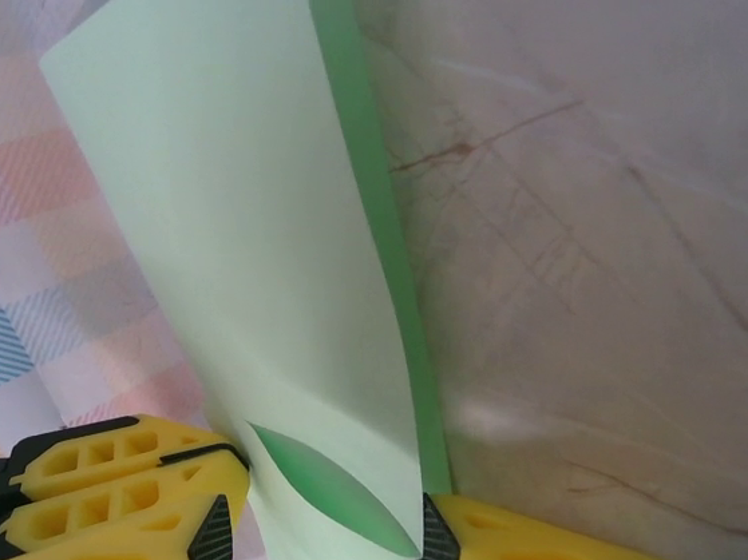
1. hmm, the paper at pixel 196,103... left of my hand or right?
Easy: left.
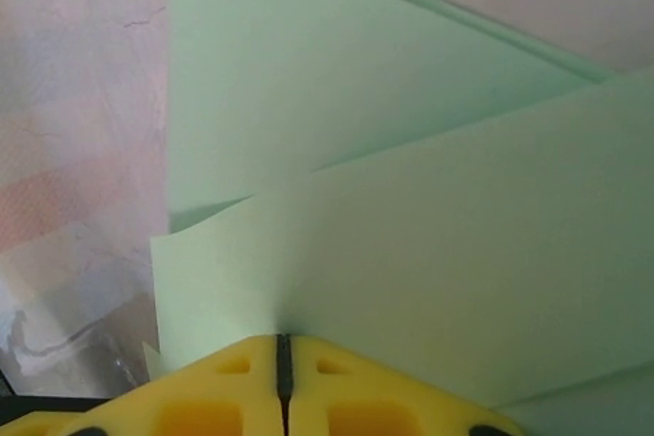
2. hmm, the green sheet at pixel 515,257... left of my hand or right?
Easy: right.
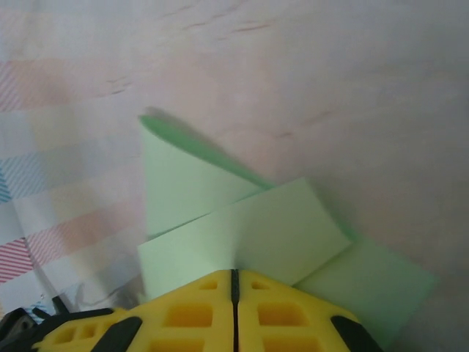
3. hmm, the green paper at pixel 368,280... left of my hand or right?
Easy: right.
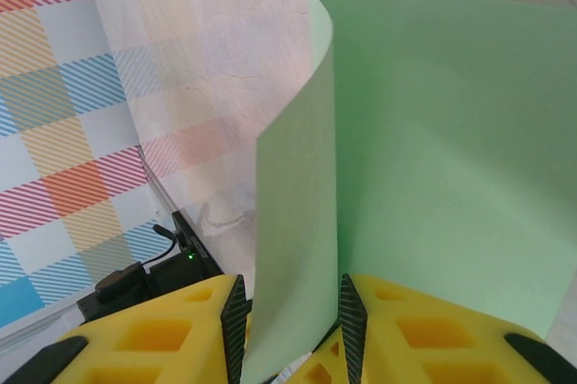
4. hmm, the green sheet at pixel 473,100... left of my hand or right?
Easy: right.
